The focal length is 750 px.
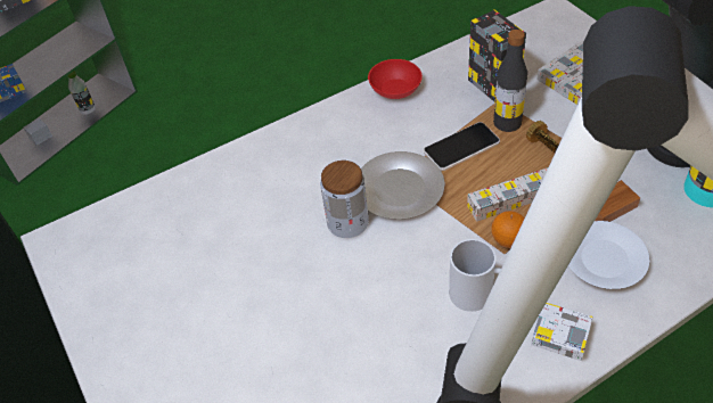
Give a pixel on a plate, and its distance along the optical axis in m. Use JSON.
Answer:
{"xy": [611, 256], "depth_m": 1.325}

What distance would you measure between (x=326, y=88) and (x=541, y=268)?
2150mm

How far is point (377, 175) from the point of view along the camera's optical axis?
1491mm

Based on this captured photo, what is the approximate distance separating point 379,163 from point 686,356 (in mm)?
1108

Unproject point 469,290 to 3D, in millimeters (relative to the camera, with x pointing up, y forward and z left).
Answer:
(-148, 1233, -187)

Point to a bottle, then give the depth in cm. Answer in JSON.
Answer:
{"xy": [510, 85], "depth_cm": 145.5}

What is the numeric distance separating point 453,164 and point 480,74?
0.244 meters

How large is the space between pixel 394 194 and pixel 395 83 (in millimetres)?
329

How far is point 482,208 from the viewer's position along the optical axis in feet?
4.526

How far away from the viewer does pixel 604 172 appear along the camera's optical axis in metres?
0.644

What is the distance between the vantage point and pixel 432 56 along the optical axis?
1732 mm

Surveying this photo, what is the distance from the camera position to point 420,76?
5.341 ft

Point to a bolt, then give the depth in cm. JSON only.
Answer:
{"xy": [541, 136], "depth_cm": 149.3}

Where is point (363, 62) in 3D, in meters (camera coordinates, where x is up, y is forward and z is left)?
(0.548, 2.920, -0.029)

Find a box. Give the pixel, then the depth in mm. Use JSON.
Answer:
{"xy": [489, 50], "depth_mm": 1535}

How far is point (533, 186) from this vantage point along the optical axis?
1.400 metres

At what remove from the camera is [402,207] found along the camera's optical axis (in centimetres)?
143.2

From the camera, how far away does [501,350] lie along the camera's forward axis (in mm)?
908
